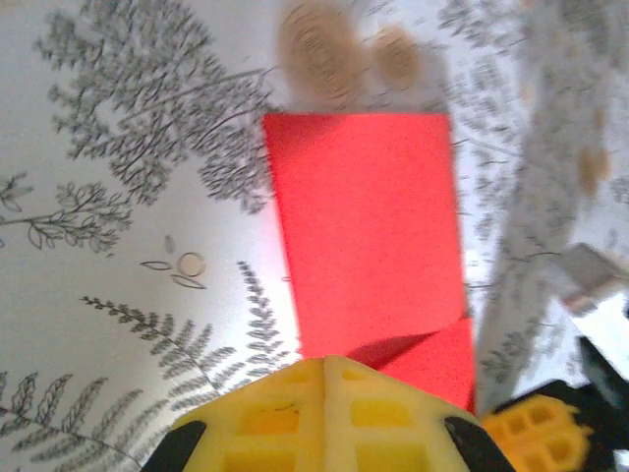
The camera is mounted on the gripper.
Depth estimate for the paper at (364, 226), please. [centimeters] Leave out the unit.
14.9
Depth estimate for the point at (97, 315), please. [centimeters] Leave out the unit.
9.8
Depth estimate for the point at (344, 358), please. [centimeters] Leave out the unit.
8.9
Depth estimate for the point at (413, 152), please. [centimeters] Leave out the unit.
16.5
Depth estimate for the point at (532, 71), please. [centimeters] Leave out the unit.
24.6
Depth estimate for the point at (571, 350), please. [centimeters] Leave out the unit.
27.3
